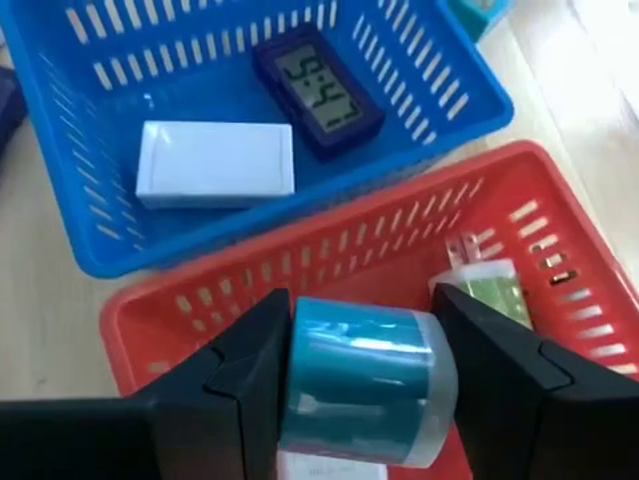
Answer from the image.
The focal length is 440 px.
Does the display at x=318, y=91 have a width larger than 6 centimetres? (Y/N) N
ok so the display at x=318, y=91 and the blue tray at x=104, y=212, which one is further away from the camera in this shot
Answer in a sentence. From the camera's viewpoint, the farther of the display at x=318, y=91 and the blue tray at x=104, y=212 is the display.
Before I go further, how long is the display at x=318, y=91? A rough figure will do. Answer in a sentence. Judging from the image, the display at x=318, y=91 is about 7 centimetres long.
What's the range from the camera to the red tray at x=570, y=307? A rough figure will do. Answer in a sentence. The scene depth at the red tray at x=570, y=307 is 16 centimetres.
